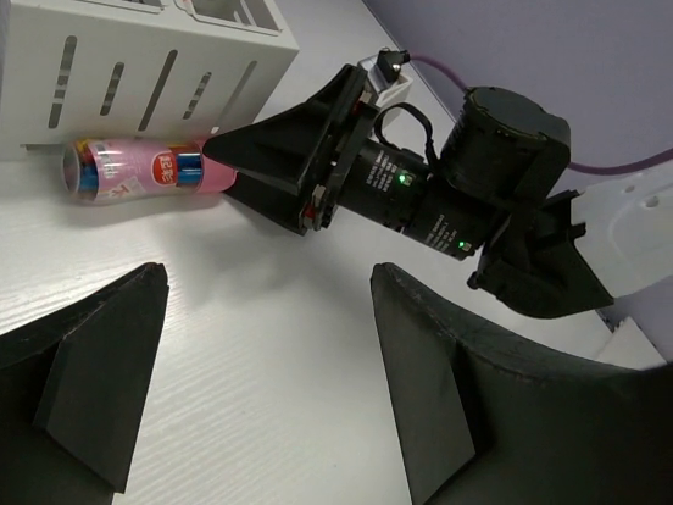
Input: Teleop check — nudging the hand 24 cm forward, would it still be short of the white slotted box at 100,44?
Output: No
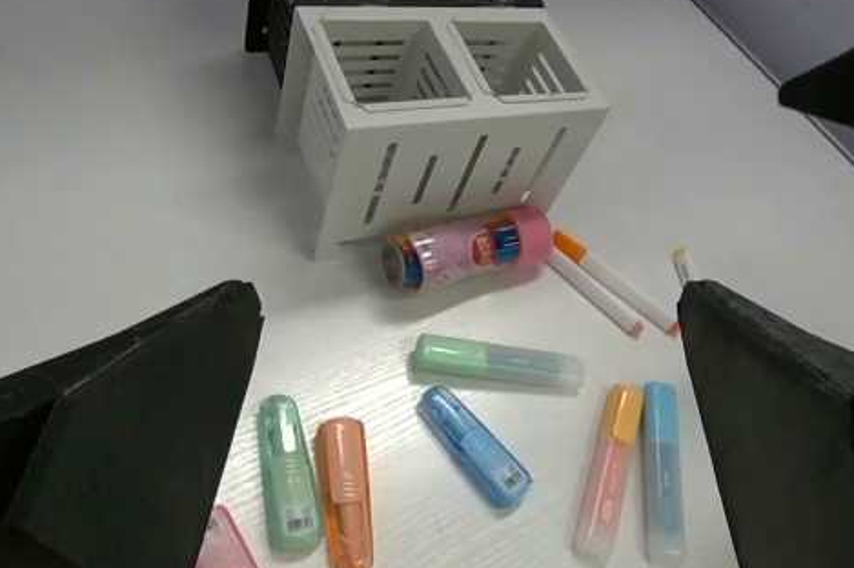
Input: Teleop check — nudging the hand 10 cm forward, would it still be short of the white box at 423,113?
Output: Yes
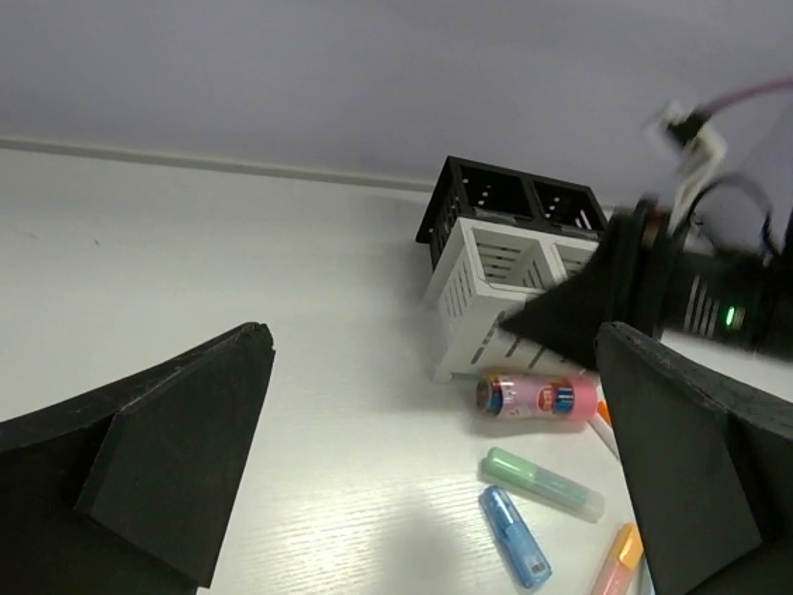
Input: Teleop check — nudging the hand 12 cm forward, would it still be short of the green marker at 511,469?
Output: No
